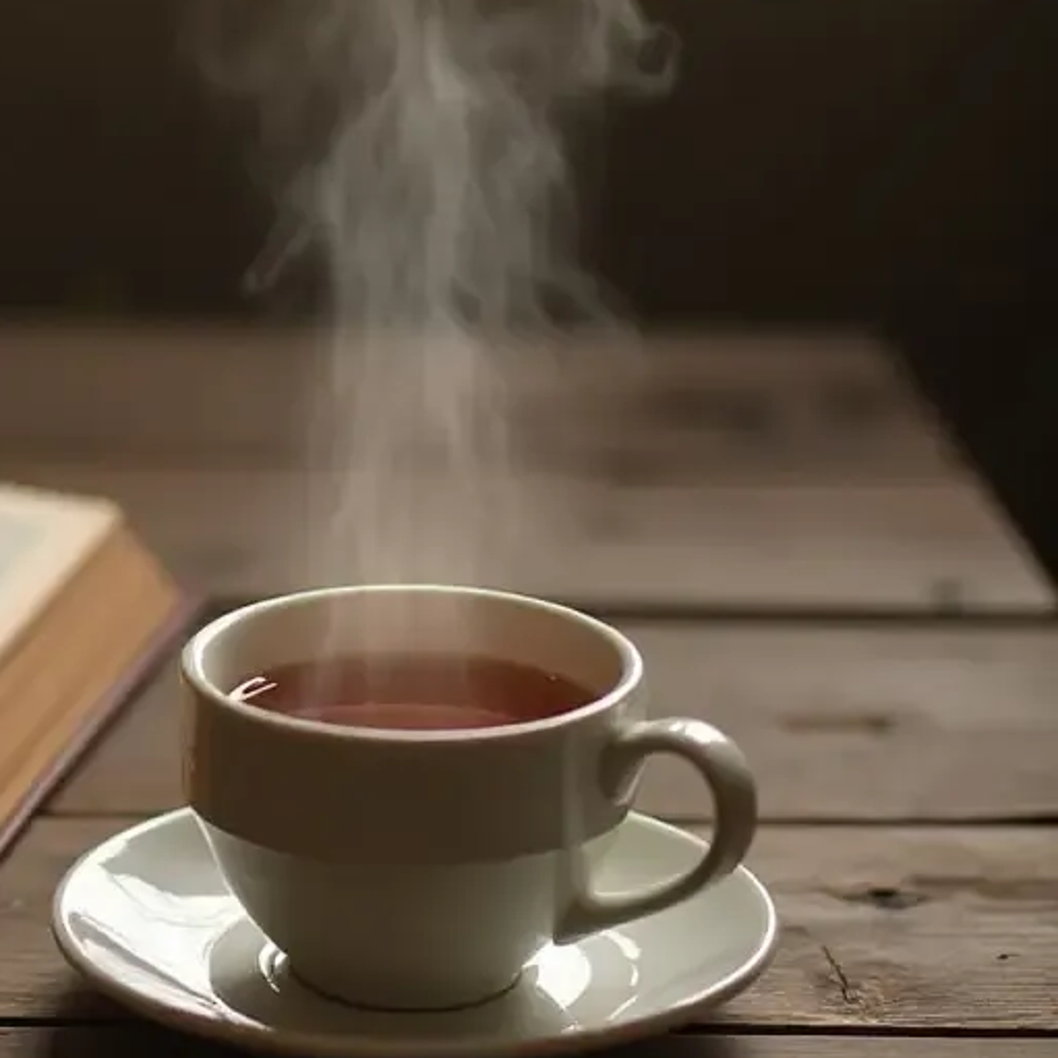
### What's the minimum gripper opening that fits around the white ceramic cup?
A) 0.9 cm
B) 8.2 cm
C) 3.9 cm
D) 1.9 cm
B

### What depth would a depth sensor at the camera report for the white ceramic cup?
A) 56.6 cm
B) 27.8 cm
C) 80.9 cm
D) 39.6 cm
C

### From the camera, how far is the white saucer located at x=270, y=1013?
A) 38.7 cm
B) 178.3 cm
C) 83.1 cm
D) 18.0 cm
C

